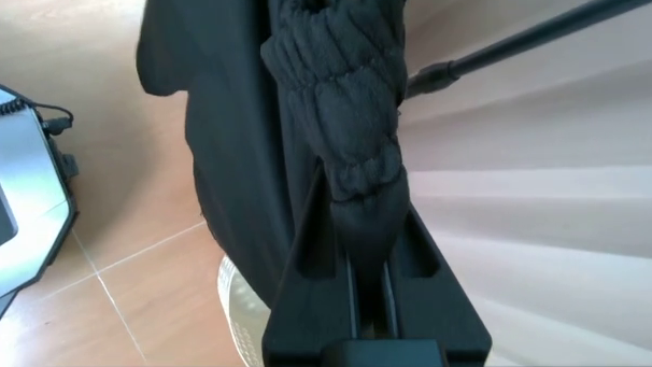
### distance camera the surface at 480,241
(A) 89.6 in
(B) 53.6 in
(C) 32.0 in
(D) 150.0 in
(C) 32.0 in

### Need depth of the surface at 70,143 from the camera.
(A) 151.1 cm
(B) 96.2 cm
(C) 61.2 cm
(B) 96.2 cm

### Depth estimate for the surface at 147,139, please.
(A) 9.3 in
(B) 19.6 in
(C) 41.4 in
(C) 41.4 in

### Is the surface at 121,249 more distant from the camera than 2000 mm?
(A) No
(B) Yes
(A) No

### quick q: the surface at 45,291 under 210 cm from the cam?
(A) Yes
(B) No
(A) Yes

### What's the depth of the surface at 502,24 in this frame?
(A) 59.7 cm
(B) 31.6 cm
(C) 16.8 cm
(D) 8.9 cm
(A) 59.7 cm

